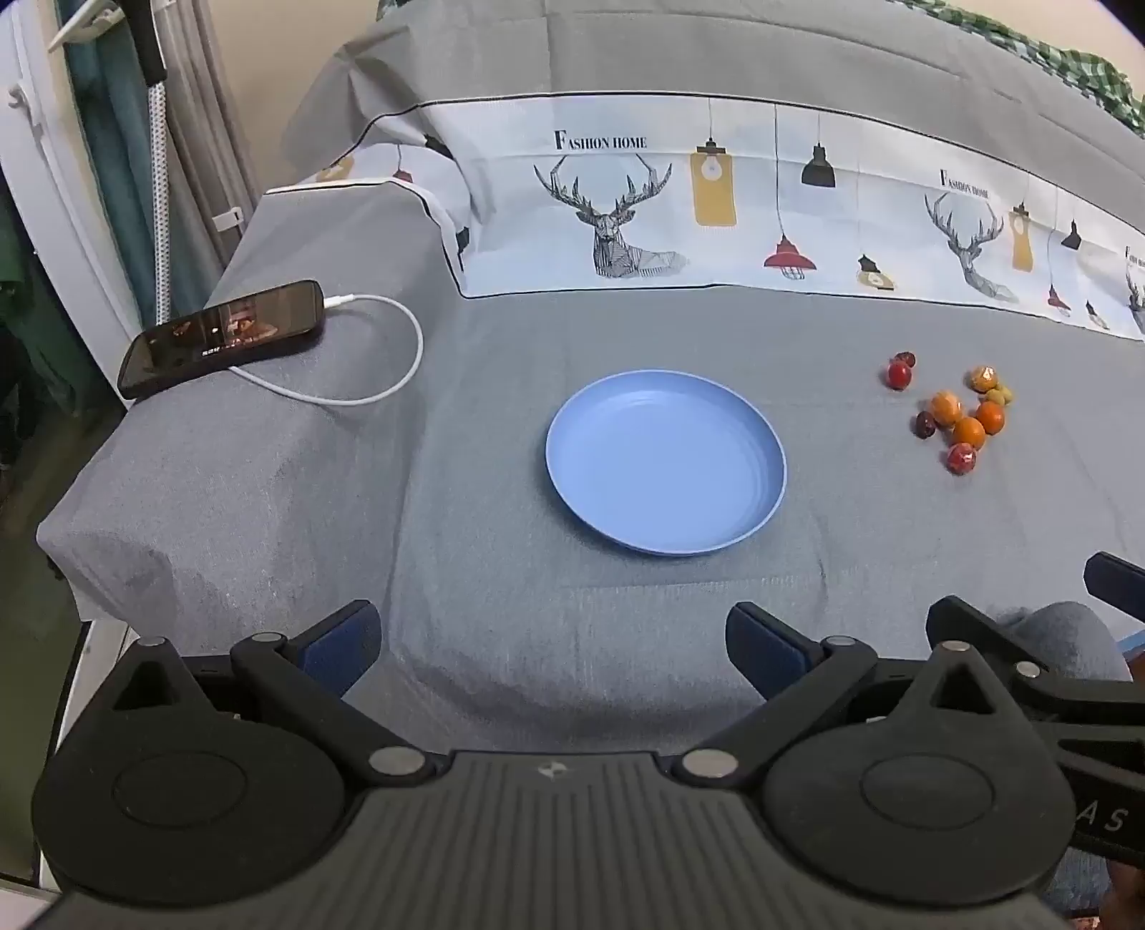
Prompt: Give me the width of the blue plate at <665, 463>, please.
a) 44 centimetres b) 9 centimetres c) 20 centimetres
Response: c

Prompt: How far from the camera would you say the blue plate at <665, 463> is?
a) 82 centimetres b) 45 centimetres
Response: b

Prompt: what depth is the phone at <276, 321> at
a) 33 centimetres b) 19 centimetres c) 92 centimetres d) 55 centimetres
Response: a

Prompt: Which is the closer of the two, the plastic-wrapped orange at <967, 431> or the grey cloth at <232, 511>?
a) the plastic-wrapped orange b) the grey cloth
Response: b

